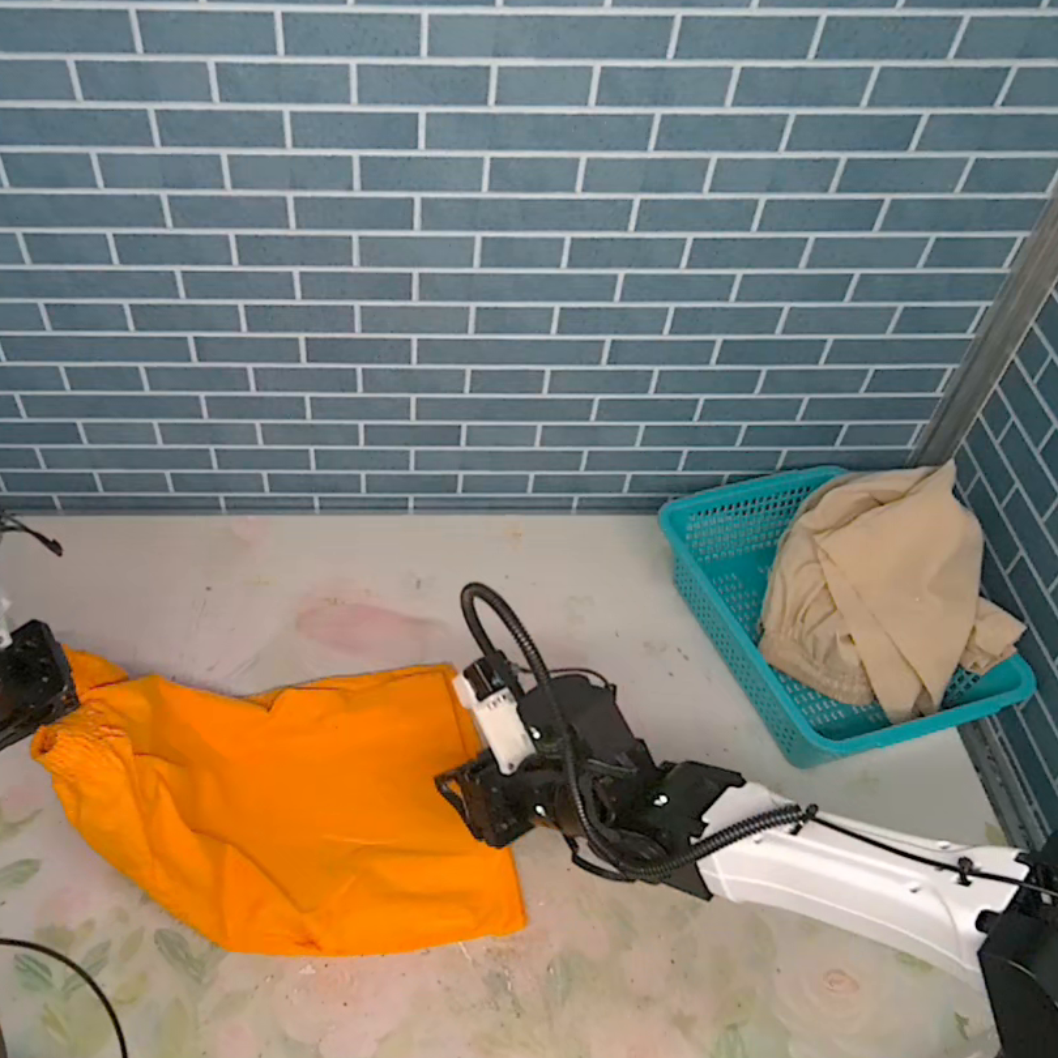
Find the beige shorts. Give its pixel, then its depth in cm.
(875, 581), 102.3 cm
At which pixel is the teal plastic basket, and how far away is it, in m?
(721, 540), 1.167 m
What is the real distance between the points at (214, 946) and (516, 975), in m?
0.275
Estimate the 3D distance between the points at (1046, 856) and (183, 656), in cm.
85.5
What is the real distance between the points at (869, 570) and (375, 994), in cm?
66.9
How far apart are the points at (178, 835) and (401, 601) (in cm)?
43.6
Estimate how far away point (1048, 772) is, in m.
1.008
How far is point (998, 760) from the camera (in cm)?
107.3
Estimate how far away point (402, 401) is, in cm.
115.3
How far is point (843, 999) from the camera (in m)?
0.863
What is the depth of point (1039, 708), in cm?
101.3
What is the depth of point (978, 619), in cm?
97.3
